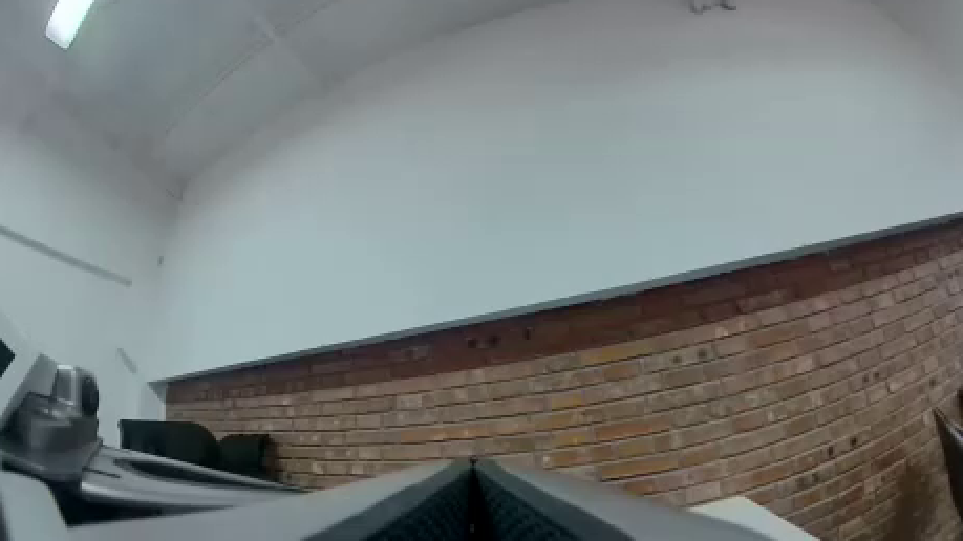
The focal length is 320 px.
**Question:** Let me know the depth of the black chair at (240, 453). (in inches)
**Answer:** About 45.3 inches.

